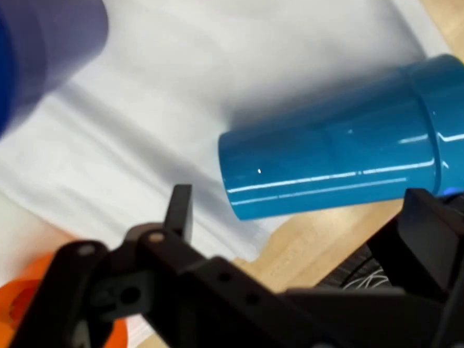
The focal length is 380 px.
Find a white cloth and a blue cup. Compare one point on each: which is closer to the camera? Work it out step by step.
White cloth: pixel (234, 43), depth ≈ 27.3 cm
Blue cup: pixel (397, 137), depth ≈ 21.7 cm
Compare the depths: 21.7 < 27.3
Closer to the camera: blue cup
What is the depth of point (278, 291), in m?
0.36
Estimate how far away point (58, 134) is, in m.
0.29
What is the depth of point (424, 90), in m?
0.22
